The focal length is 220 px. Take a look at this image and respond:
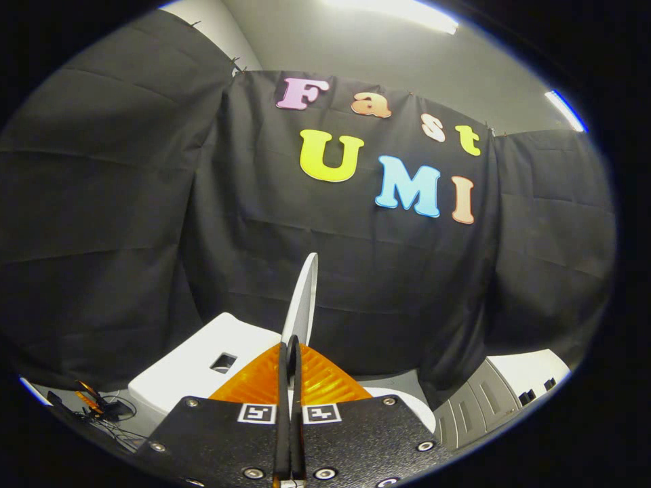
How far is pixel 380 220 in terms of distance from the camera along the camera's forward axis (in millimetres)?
1057

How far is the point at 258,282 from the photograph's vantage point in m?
1.046

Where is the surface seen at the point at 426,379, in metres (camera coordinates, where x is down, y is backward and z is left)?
(1.119, -1.167, -0.796)

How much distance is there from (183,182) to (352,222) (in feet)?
2.748

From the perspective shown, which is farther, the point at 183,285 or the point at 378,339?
the point at 378,339

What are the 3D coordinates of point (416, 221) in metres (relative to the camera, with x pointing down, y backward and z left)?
(-0.134, -1.061, -0.477)

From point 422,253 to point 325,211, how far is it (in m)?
0.559

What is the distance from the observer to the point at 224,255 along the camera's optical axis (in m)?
0.981

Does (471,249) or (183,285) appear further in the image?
(471,249)

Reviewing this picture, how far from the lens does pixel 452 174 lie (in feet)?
3.451

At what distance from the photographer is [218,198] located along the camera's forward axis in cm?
94.5

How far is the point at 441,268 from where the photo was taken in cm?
108.0

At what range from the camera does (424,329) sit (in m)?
1.129

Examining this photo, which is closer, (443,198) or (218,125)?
(218,125)

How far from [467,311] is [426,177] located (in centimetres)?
94.2

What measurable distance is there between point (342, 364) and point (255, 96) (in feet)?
6.203

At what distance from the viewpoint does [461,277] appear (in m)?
1.092
